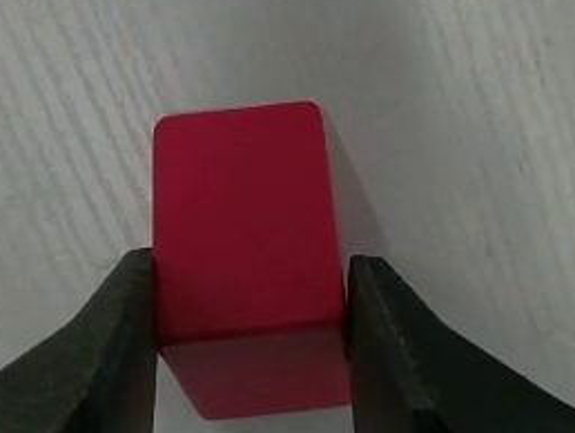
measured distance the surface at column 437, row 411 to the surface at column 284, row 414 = 9 cm.
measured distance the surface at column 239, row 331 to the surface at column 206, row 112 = 4 cm.
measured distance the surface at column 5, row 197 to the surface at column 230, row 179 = 5 cm.
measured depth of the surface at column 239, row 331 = 13 cm.
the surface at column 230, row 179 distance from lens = 14 cm.
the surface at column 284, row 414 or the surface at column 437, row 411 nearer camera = The surface at column 437, row 411.
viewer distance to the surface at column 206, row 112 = 14 cm.
